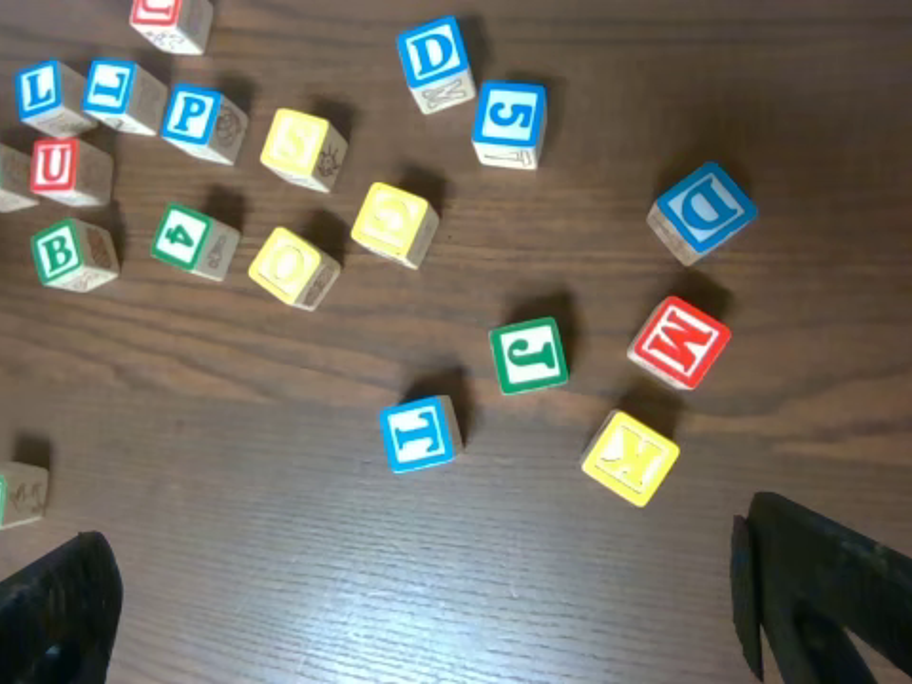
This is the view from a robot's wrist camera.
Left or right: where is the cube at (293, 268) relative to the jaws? Easy: left.
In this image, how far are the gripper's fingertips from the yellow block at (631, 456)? Around 191 mm to the yellow block at (631, 456).
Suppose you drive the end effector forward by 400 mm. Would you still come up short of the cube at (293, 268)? No.
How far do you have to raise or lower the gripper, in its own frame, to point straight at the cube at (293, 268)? The gripper's vertical error to the cube at (293, 268), expressed in its own frame, is 24 mm down.
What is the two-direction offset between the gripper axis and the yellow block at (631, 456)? It's 94 mm to the right and 82 mm down in the gripper's frame.
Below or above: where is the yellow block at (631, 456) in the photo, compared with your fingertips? The yellow block at (631, 456) appears above the fingertips in the photo.
